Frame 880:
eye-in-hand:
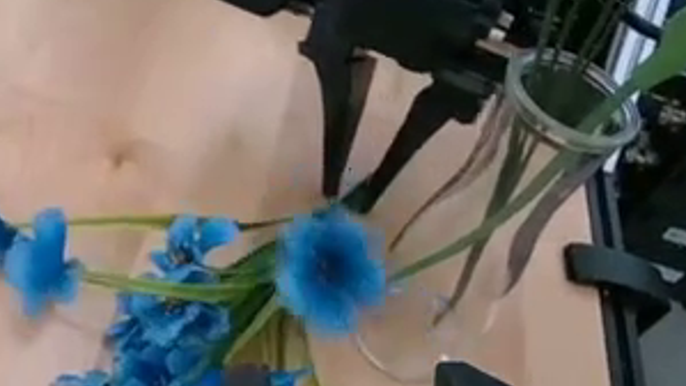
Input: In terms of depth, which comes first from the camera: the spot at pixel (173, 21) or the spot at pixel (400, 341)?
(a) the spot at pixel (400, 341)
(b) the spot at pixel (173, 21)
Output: a
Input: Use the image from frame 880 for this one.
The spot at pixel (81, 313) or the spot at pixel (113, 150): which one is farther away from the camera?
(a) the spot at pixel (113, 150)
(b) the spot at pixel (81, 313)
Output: a
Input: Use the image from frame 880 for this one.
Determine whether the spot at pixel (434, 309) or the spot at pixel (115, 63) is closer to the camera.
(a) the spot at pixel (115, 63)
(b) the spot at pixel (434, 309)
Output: b
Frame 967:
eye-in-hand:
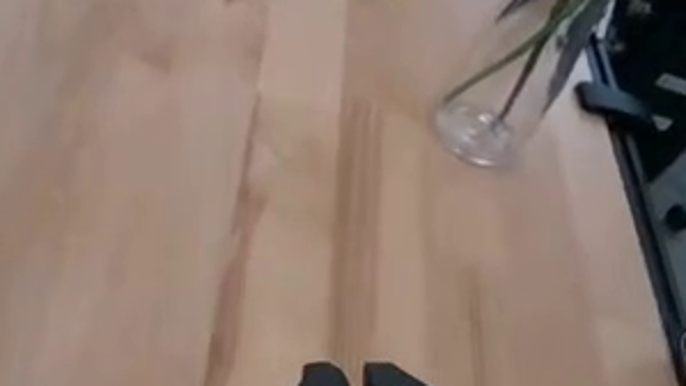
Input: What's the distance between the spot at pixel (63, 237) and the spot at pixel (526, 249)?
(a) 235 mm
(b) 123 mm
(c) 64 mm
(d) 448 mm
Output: a
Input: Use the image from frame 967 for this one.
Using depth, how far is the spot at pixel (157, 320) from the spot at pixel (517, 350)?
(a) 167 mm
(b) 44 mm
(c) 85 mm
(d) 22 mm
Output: a
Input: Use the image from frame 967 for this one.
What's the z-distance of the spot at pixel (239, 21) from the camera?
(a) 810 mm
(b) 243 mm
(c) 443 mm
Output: c
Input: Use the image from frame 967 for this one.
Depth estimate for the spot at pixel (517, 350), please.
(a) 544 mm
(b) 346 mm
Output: b
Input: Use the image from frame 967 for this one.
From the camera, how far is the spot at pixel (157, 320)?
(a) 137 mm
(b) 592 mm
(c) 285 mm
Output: c
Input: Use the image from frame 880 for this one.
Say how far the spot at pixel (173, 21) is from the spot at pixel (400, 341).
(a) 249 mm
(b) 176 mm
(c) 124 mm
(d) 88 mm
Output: a
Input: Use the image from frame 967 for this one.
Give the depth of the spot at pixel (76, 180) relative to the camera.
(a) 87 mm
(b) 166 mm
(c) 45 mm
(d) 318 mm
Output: d
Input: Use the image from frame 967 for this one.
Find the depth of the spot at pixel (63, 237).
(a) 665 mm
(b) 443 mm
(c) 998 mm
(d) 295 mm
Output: d
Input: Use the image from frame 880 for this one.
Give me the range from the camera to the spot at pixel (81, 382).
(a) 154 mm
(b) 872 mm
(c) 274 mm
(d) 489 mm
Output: c
